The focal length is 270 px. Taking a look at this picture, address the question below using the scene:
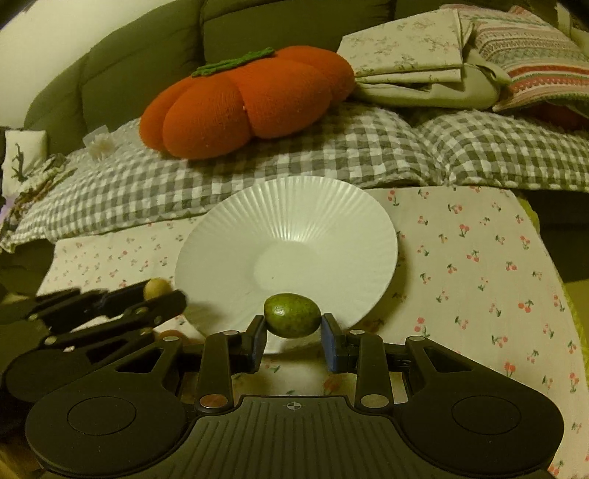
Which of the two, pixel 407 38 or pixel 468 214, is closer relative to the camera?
pixel 468 214

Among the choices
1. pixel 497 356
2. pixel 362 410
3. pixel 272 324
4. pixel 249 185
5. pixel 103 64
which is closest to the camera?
pixel 362 410

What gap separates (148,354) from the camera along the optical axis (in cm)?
7.7

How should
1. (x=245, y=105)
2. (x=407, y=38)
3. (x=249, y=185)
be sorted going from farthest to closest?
(x=407, y=38), (x=249, y=185), (x=245, y=105)

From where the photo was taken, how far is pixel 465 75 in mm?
316

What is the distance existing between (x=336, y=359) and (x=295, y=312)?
45 millimetres

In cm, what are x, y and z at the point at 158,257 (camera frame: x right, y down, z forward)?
(-18.0, 0.2, 32.8)

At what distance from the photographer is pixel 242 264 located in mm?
283

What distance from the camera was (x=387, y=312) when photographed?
0.225 meters

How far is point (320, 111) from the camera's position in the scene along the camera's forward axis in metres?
0.321

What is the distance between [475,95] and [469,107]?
24mm

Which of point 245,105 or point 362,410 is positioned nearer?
point 362,410

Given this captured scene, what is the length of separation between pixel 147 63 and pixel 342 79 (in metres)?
0.744

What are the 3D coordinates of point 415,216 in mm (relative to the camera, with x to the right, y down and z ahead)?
(133, -43, 283)

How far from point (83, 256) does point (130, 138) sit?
0.377m

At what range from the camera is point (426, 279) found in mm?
238

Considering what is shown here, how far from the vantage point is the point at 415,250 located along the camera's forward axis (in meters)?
0.262

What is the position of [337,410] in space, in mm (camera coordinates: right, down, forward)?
(9, 35, 55)

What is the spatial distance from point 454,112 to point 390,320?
387 mm

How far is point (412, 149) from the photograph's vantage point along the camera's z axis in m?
0.326

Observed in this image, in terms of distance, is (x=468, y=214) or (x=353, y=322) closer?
(x=353, y=322)

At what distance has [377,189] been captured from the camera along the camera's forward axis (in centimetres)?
29.9

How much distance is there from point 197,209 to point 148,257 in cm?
9.4
